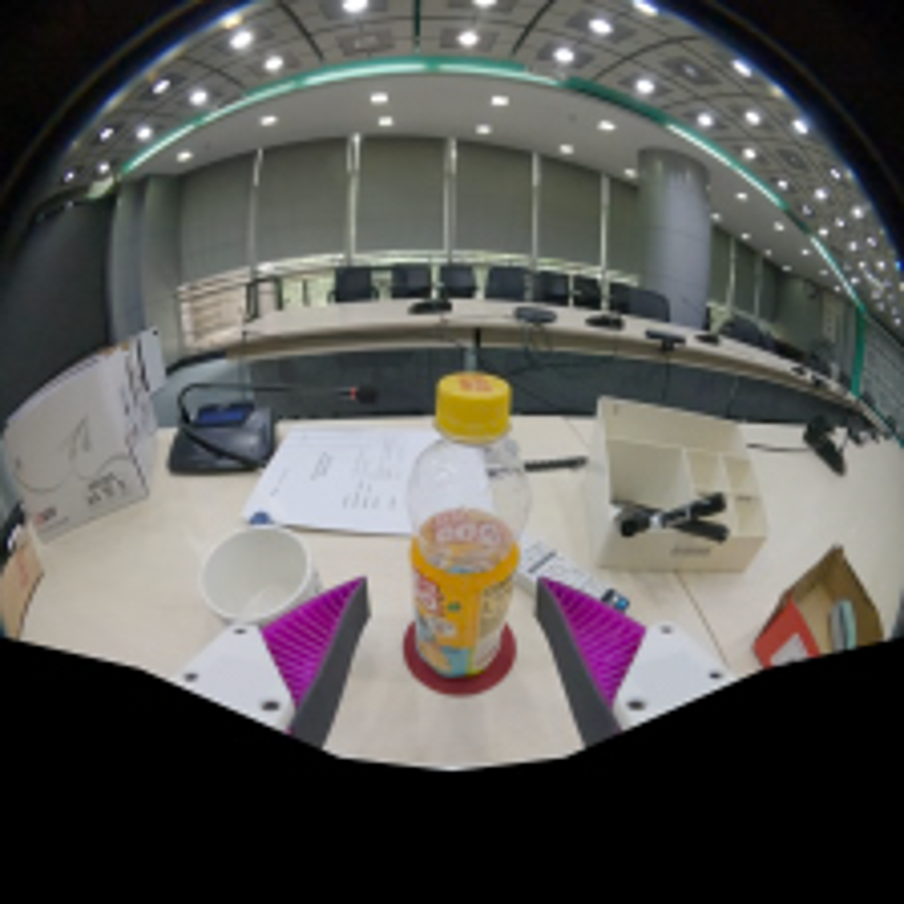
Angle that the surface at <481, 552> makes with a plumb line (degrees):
3
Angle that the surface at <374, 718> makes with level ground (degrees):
0
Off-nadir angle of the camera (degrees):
59
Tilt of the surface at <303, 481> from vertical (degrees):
86
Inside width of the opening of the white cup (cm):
8.7
